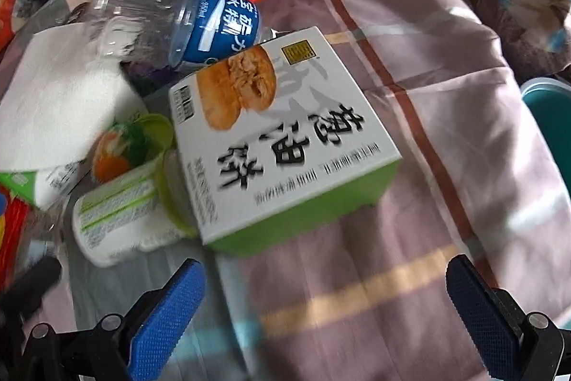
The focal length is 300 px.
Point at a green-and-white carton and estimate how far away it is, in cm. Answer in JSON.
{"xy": [283, 144], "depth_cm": 12.8}
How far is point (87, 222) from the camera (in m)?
0.129
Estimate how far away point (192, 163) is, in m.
0.128
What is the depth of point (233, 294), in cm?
16.1
